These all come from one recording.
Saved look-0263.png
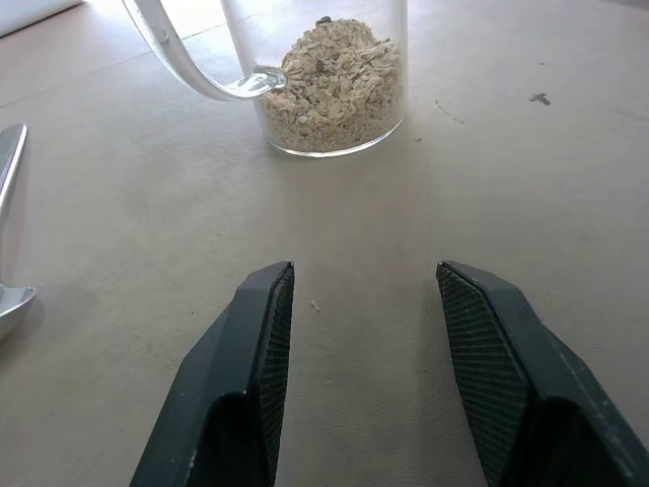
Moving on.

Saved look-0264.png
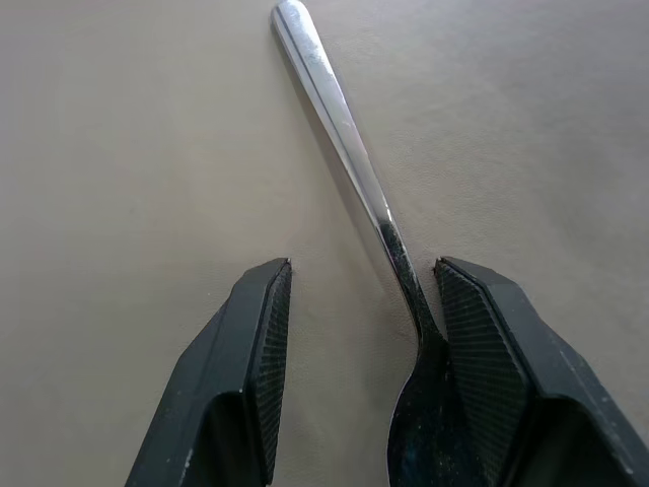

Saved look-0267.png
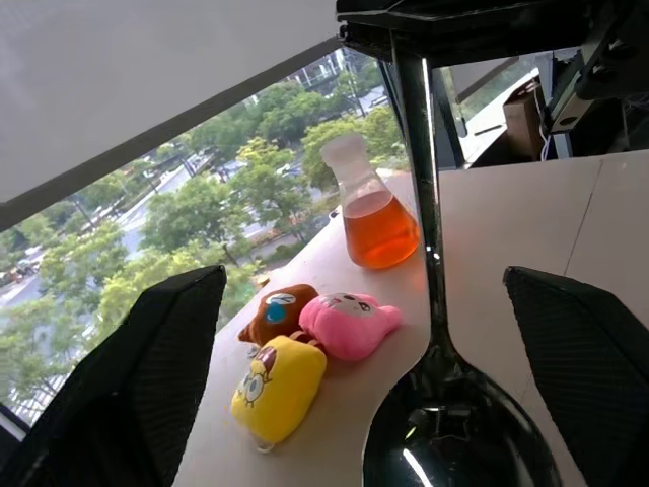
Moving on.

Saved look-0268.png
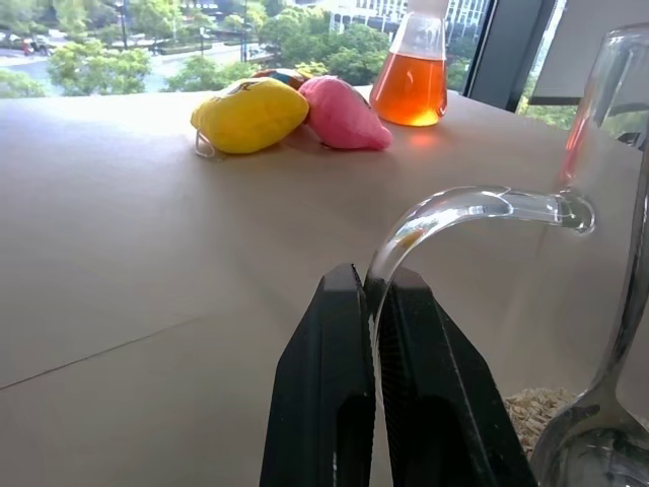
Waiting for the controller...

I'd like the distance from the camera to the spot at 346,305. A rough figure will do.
Approximately 8 cm.

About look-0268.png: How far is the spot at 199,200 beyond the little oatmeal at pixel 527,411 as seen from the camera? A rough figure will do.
Around 15 cm deeper.

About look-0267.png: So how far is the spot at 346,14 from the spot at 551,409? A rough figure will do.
~12 cm

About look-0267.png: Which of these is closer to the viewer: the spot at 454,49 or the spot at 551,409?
The spot at 551,409 is nearer the lens.

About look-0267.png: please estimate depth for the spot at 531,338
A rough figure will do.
Depth: 9 cm.

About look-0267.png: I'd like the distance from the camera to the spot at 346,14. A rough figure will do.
I'd say 12 cm.

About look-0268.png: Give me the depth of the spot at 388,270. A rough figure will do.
Approximately 8 cm.

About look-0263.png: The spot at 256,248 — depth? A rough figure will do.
Roughly 14 cm from the viewpoint.

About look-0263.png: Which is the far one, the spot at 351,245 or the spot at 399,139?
The spot at 399,139 is farther.

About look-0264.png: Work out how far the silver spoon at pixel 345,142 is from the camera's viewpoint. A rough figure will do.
12 cm or so.

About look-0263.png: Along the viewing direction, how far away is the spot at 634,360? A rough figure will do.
That's 9 cm.

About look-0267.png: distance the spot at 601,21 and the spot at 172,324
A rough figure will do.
About 12 cm apart.

